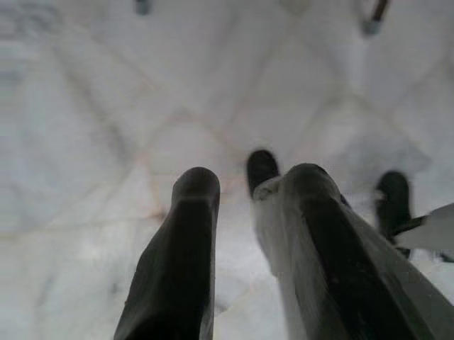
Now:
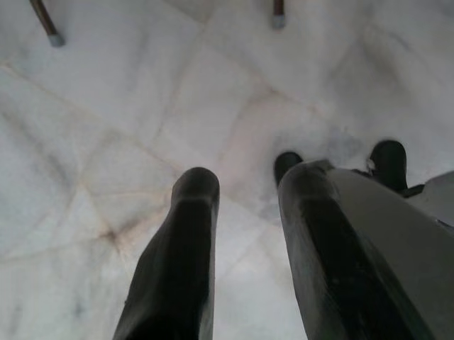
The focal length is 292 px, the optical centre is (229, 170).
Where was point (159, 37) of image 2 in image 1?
[248, 22]
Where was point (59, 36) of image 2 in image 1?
[145, 4]
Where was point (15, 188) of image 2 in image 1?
[69, 155]
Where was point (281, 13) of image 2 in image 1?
[378, 20]
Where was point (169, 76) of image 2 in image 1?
[252, 64]
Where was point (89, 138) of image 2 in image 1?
[157, 114]
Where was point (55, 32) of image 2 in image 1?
[142, 1]
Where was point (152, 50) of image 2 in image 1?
[239, 35]
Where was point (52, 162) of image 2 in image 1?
[113, 133]
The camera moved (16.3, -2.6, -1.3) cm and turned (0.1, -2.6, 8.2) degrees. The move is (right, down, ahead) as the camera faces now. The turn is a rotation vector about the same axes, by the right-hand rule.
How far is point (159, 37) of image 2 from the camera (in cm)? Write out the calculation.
Same point in image 1: (248, 22)
Lens distortion: small
Without the rotation = (248, 22) rotated by (-0.1, 2.6, -8.2) degrees = (240, 20)
Shift in x = 240 − 159 = 81 px
Pixels from centre = 240 − 229 = 11 px
Depth = (focal length × move right − pixels from centre × move ahead) ÷ shift = (292 × 16.3 − 11 × (-1.3)) ÷ 81 = (4759.6 − (-14.3)) ÷ 81 = 4773.9 ÷ 81 = 58.9 cm
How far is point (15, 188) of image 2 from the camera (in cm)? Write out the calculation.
Same point in image 1: (69, 155)
Lens distortion: small
Without the rotation = (69, 155) rotated by (-0.1, 2.6, -8.2) degrees = (85, 177)
Shift in x = 85 − 15 = 70 px
Pixels from centre = 85 − 229 = -144 px
Depth = (focal length × move right − pixels from centre × move ahead) ÷ shift = (292 × 16.3 − (-144) × (-1.3)) ÷ 70 = (4759.6 − 187.2) ÷ 70 = 4572.4 ÷ 70 = 65.3 cm
